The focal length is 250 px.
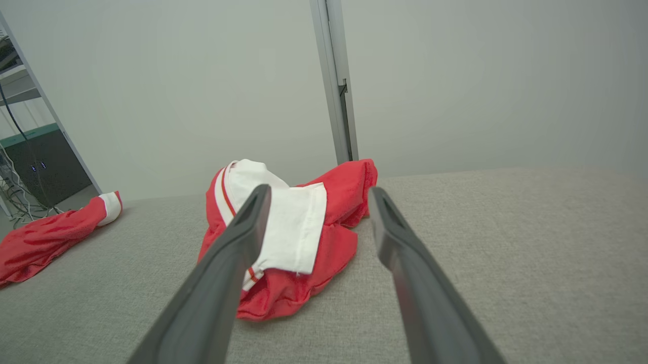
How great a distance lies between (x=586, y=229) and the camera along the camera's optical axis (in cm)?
23.4

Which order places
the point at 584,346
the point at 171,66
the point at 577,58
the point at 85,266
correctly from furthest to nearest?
1. the point at 171,66
2. the point at 577,58
3. the point at 85,266
4. the point at 584,346

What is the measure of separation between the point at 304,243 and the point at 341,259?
41 mm

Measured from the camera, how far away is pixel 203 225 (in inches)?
14.24

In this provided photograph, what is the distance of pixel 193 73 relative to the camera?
67.0cm

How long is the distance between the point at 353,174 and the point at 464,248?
13.8cm

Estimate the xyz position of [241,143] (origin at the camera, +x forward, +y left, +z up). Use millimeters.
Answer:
(743, 243, 106)

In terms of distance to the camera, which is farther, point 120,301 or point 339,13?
point 339,13

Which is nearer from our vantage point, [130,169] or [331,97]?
[331,97]

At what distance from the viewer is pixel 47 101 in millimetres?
806

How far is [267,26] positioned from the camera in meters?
0.585

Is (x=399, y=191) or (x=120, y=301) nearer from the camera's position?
(x=120, y=301)

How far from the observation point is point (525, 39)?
1.626 feet

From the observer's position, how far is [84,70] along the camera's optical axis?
72.5 cm

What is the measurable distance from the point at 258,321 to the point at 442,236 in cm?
19.5

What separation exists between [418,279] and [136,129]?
980 millimetres

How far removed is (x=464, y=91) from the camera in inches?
22.25

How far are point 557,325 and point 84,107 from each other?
119.4 centimetres

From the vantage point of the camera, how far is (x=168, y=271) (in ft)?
0.923

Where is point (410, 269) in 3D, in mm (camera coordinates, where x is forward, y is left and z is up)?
(70, -25, -26)

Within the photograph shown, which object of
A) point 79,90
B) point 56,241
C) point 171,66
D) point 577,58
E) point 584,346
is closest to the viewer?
point 584,346

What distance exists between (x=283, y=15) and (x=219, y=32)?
0.564ft

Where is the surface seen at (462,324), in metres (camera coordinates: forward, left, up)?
(0.055, -0.032, -0.034)
